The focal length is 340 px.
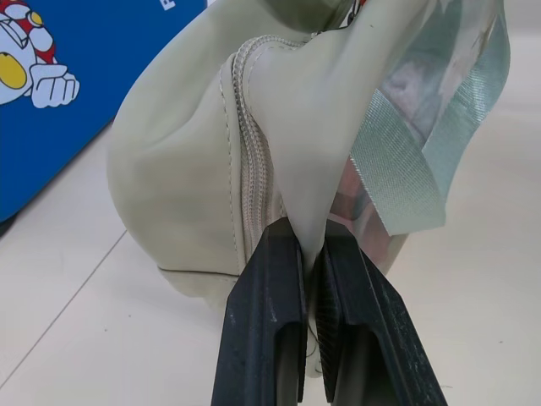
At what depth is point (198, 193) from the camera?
110 mm

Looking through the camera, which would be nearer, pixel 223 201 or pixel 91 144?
pixel 223 201

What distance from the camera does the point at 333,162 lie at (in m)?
0.07

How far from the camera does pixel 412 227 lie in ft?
0.41

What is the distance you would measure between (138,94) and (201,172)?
0.04 meters

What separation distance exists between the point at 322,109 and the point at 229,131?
3.4 cm

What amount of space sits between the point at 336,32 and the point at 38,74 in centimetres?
29.5

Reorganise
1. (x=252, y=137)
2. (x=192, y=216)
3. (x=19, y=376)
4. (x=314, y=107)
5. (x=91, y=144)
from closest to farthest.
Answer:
(x=314, y=107), (x=252, y=137), (x=192, y=216), (x=19, y=376), (x=91, y=144)

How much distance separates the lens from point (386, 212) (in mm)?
114

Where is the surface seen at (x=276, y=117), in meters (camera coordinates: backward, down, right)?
(-0.080, -0.021, 0.001)

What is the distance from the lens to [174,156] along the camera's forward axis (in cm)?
10.4

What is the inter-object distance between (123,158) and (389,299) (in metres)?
0.09

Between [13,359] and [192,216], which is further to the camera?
[13,359]

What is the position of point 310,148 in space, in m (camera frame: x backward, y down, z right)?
(-0.070, -0.012, 0.008)

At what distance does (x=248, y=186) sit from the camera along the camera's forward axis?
10.3 centimetres

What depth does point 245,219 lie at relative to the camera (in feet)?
0.36

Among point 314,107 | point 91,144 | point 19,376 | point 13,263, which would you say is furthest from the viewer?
point 91,144

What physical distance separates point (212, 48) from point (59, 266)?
0.775ft

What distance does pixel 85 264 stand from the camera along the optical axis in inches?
10.18

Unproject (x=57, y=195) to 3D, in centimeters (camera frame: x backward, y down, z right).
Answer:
(-31.0, -0.9, -20.0)

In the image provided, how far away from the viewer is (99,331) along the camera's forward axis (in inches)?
8.78

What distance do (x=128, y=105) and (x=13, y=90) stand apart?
9.01 inches

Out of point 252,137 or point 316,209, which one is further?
point 252,137
